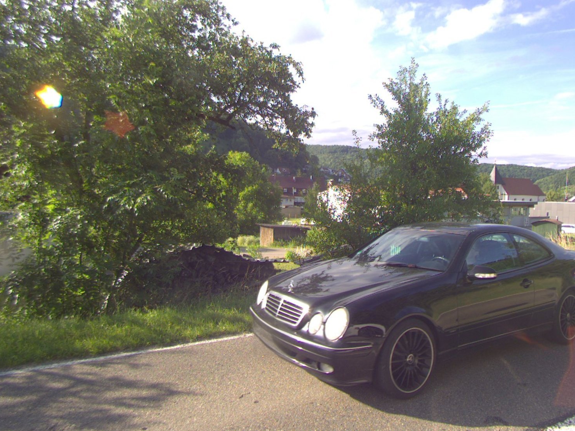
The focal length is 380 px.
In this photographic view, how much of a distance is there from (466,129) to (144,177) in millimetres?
7022

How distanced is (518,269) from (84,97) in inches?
261

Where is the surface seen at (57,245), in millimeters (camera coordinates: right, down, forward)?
(-3539, 437, 6029)

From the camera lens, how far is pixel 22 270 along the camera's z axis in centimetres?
551

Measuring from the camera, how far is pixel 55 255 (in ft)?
19.3

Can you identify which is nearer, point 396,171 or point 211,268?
point 211,268

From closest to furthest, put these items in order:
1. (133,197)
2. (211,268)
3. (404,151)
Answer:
(133,197) → (211,268) → (404,151)

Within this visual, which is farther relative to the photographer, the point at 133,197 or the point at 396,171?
the point at 396,171

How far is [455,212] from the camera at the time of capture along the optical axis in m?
11.0

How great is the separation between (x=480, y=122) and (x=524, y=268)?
5604mm

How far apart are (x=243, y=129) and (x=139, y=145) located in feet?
15.7

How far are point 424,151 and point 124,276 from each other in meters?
7.63

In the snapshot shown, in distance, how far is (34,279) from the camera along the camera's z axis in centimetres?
559

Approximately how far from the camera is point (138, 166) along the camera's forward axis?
6.01 meters

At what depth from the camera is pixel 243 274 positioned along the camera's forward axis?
27.5ft

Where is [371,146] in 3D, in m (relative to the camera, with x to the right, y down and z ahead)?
(2.36, -1.84, 10.64)

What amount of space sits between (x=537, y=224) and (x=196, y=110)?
1263 inches

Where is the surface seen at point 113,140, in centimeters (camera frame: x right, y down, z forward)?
(-255, -106, 570)

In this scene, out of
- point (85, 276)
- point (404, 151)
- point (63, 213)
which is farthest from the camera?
point (404, 151)

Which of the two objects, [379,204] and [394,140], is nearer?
[394,140]

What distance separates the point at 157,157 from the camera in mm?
6613

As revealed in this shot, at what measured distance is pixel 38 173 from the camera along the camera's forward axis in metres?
6.03

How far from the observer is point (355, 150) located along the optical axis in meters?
9.52
